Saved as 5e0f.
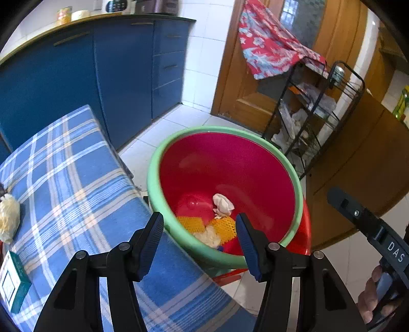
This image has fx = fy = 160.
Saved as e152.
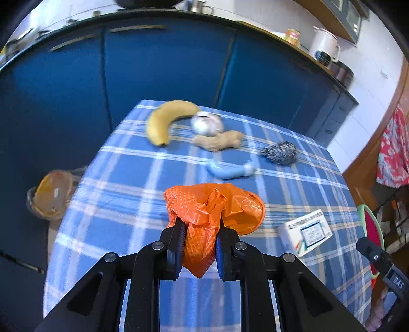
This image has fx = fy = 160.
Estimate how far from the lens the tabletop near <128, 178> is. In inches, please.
The z-distance from the camera to the tabletop near <128, 178> is 7.5 inches.
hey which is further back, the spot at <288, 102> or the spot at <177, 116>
Of the spot at <288, 102> and the spot at <177, 116>, the more remote from the camera is the spot at <288, 102>.
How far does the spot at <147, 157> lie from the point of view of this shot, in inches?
The estimated depth of the spot at <147, 157> from the camera is 8.7 inches.
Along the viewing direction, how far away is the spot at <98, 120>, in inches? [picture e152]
Seen from the camera, the spot at <98, 120> lies at a depth of 16.8 inches.
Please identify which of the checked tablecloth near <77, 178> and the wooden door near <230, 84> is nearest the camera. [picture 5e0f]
Of the checked tablecloth near <77, 178> and the wooden door near <230, 84>, nearest the camera position is the checked tablecloth.
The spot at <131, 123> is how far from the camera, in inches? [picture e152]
From the look of it, the spot at <131, 123> is 10.6 inches from the camera.
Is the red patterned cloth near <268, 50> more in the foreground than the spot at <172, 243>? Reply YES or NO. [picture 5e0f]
NO
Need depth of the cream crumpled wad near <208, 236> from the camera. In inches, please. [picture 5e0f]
The distance between the lens and the cream crumpled wad near <208, 236> is 15.0 inches.
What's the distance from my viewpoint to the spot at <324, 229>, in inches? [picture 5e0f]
Along the camera's viewing axis, the spot at <324, 229> is 21.8 inches out.
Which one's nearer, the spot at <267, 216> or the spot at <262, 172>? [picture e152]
Between the spot at <267, 216> and the spot at <262, 172>, the lens is nearest to the spot at <267, 216>.
